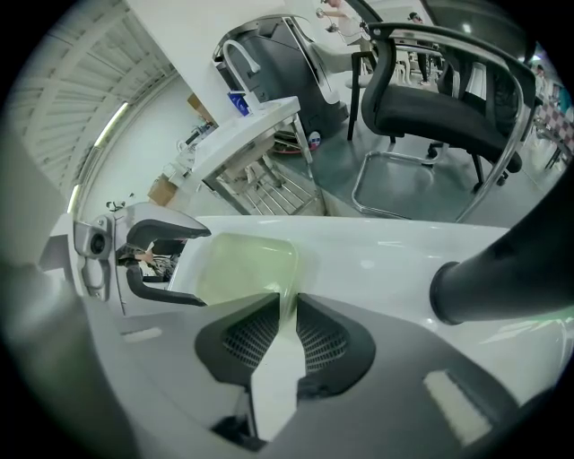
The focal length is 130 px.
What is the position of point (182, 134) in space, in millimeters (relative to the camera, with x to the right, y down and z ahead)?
(-3112, -2654, 2839)

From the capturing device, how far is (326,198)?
2.655 feet

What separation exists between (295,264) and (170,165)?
15.530ft

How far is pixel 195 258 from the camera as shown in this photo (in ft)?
0.515

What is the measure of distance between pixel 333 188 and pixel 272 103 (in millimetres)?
532

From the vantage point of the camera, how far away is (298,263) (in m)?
0.119

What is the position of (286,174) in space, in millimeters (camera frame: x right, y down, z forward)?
(-27, -421, 1068)

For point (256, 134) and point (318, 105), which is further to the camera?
point (318, 105)

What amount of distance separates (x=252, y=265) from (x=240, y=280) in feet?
0.067

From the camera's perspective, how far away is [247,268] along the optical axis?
13.0 centimetres

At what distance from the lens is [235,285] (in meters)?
0.128

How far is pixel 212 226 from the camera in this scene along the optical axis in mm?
175

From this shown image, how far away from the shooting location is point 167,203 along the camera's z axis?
9.573ft

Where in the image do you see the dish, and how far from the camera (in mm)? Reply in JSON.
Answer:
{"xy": [247, 264], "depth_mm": 132}

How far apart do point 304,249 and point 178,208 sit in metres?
3.270

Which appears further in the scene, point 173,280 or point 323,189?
point 323,189

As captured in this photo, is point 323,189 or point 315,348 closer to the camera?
point 315,348

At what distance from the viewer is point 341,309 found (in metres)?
0.073
